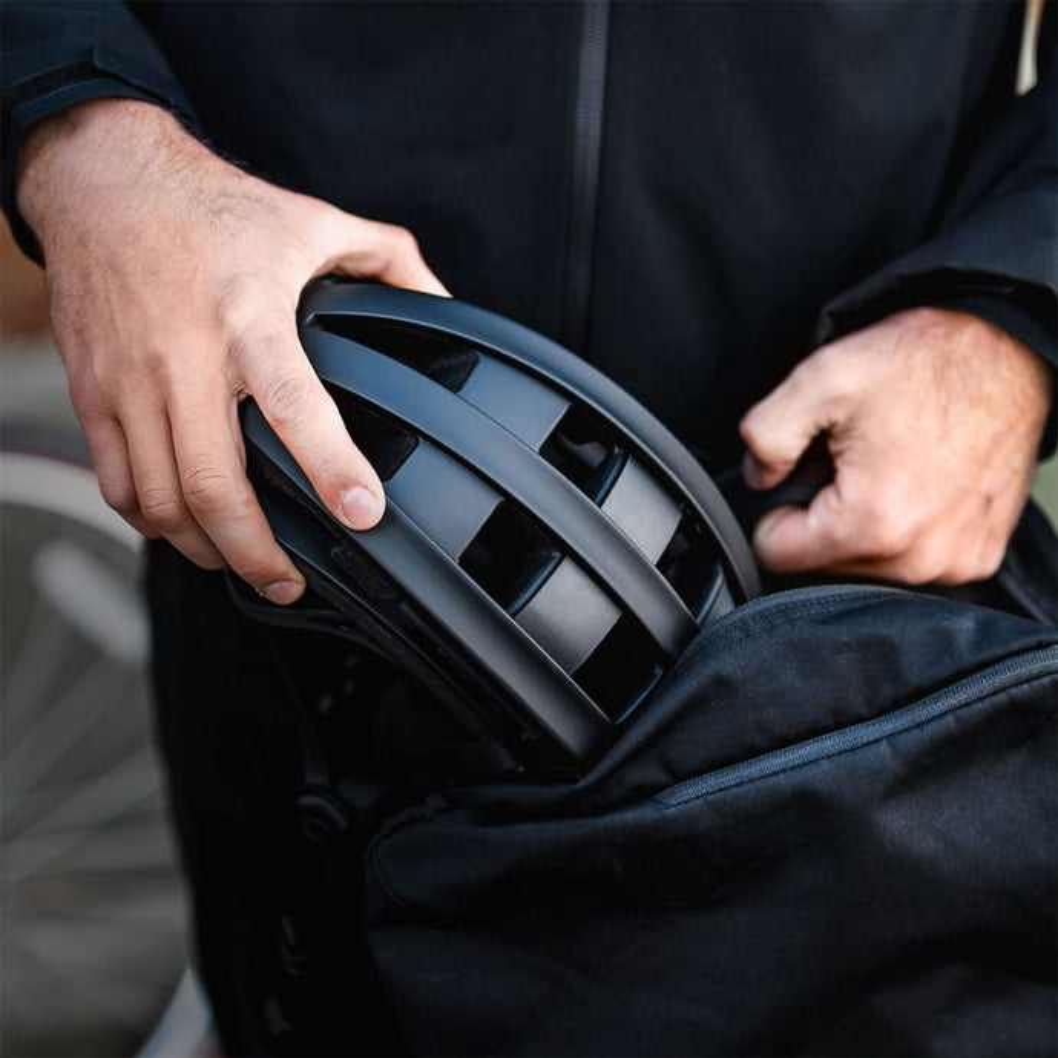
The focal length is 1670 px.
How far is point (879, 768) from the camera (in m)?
0.543
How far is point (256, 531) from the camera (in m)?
0.586
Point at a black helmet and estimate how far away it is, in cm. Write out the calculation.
Pixel: (500, 520)
Endpoints: (302, 341), (666, 672)
Apparent size = sqrt((666 - 302)^2 + (672 - 341)^2) = 492 px
True size: about 17.5 cm
Depth = focal length * true size / apparent size = 1670 * 17.5 / 492 = 59.4 cm
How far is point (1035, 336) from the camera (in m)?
0.674
